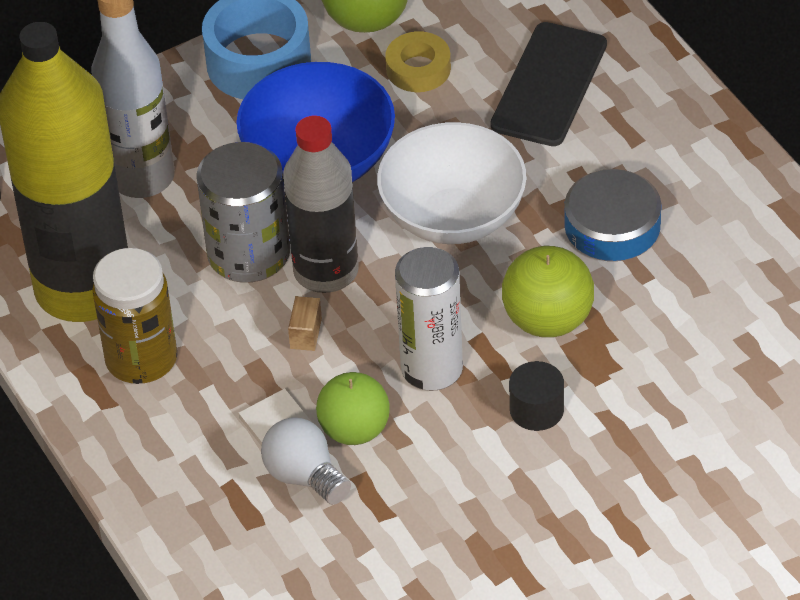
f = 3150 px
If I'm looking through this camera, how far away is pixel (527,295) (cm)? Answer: 267 cm
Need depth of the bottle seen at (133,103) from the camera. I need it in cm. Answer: 275 cm
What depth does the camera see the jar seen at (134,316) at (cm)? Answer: 263 cm
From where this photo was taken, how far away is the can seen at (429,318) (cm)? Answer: 261 cm
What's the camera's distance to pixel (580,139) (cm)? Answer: 287 cm
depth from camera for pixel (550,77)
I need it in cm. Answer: 291 cm
